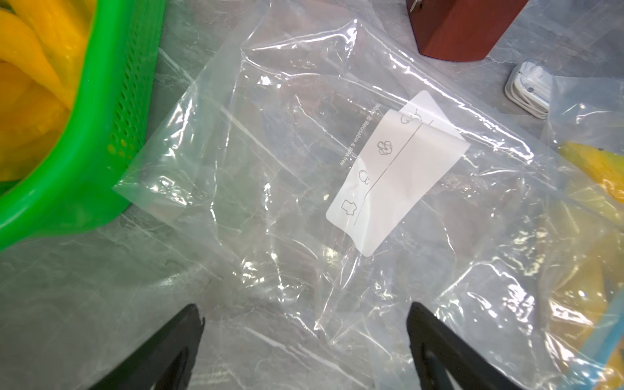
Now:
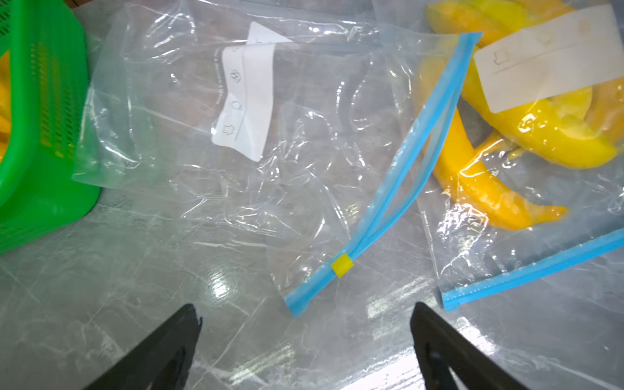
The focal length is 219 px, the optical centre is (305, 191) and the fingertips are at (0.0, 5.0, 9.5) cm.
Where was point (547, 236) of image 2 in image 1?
out of view
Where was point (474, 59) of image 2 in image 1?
out of view
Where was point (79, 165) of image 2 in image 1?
[130, 173]
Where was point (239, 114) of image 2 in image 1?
[363, 189]
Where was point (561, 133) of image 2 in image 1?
out of view
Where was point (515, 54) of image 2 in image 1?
out of view
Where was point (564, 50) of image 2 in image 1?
out of view
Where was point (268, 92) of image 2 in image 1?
[421, 190]
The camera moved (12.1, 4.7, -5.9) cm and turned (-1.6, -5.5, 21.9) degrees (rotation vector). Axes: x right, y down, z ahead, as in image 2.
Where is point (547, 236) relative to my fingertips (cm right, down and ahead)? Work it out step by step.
Same point in image 1: out of view, so can't triangulate
Depth: about 19.5 cm
Right of the camera: about 21.6 cm
Down from the camera: about 3.8 cm
Offset = (right, down, depth) - fingertips = (21.6, 3.8, 19.5) - (0.0, 5.0, 9.5) = (21.6, -1.2, 10.0) cm
Between the fingers? no
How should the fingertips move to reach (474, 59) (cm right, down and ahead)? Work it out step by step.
Same point in image 1: out of view, so can't triangulate
Depth: about 18.7 cm
Right of the camera: about 14.5 cm
Down from the camera: about -10.6 cm
Offset = (right, down, depth) - fingertips = (14.5, -10.6, 18.7) - (0.0, 5.0, 9.5) = (14.5, -15.6, 9.2) cm
Between the fingers? no
